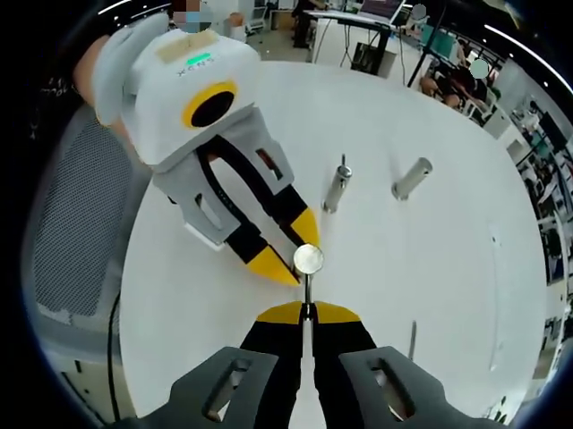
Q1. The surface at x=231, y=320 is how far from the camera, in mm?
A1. 152mm

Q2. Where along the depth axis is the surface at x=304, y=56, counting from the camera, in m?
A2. 2.097m

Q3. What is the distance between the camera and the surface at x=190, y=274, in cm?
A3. 16.5cm

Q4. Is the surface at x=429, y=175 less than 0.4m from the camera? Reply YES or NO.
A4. YES

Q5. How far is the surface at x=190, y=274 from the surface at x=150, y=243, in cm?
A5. 7.0cm

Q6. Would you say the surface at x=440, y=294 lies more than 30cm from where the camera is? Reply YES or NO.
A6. NO

